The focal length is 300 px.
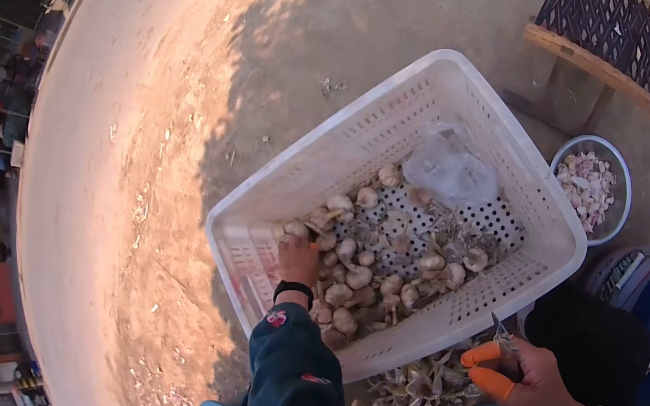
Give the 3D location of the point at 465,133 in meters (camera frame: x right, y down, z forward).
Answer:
(0.271, -0.132, 0.517)

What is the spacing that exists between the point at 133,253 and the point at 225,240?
47.00 inches

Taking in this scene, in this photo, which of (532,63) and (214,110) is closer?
(532,63)

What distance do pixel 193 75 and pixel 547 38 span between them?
1.310m

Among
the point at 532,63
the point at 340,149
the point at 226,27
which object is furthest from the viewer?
the point at 226,27

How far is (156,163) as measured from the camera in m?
1.255

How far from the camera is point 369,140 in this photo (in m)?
0.525

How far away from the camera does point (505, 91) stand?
0.562 meters

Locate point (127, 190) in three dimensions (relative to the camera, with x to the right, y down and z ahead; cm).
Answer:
(-110.0, -4.2, 137.6)

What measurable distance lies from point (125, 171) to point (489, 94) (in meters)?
1.719

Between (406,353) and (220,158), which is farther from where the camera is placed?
(220,158)

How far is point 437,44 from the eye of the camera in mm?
655

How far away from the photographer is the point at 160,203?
47.60 inches

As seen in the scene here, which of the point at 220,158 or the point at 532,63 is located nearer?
the point at 532,63

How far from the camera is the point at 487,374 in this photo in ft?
0.665

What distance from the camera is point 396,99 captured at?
0.425 m

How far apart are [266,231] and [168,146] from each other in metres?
0.833

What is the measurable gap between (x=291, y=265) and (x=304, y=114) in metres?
0.464

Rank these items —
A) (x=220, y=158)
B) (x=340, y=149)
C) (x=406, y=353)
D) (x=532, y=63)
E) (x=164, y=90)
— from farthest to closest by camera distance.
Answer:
(x=164, y=90), (x=220, y=158), (x=532, y=63), (x=340, y=149), (x=406, y=353)

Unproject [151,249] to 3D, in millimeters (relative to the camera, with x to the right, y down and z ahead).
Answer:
(-842, 238, 1246)

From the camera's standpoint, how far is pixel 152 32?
4.569 feet

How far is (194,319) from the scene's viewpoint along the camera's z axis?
105.4 cm

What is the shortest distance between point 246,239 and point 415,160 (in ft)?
1.276
